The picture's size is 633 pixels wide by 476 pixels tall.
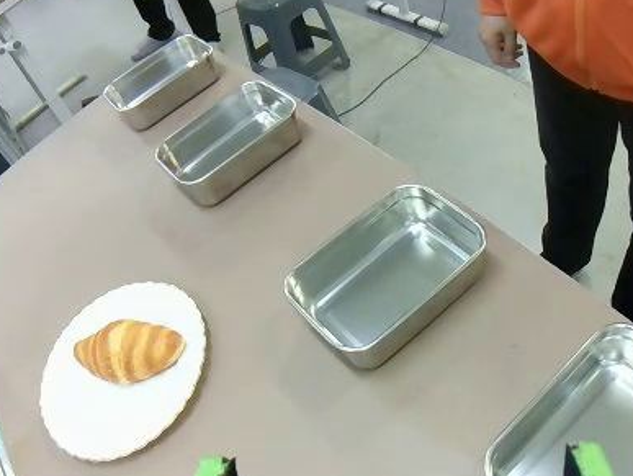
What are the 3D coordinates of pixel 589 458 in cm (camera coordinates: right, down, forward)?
(6.2, 4.9, 11.7)

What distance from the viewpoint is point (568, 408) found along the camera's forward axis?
46.3 cm

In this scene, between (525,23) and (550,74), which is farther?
(550,74)

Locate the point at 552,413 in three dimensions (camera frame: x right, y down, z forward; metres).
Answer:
(0.200, 0.147, 0.460)

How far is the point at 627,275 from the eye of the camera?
119.8 cm

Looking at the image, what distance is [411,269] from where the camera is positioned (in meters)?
0.613

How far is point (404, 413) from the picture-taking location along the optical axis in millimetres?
514

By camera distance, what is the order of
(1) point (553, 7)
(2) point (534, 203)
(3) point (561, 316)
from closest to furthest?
(3) point (561, 316)
(1) point (553, 7)
(2) point (534, 203)

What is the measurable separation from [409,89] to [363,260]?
178.1cm

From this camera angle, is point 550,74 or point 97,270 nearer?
point 97,270

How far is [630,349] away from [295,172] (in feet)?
1.519

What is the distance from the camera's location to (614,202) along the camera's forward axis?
1644 millimetres

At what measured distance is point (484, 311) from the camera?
555 millimetres

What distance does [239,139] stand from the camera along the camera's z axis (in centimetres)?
83.8

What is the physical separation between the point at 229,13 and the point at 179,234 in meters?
2.736

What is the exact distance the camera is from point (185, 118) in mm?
919

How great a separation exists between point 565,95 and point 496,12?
202mm

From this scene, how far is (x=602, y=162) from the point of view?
1123 mm

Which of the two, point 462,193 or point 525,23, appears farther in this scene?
point 462,193

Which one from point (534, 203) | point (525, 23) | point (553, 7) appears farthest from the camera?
point (534, 203)

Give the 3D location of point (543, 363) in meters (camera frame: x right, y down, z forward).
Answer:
(0.206, 0.112, 0.501)

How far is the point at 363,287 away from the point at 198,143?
360 millimetres

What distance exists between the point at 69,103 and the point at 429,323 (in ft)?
9.074
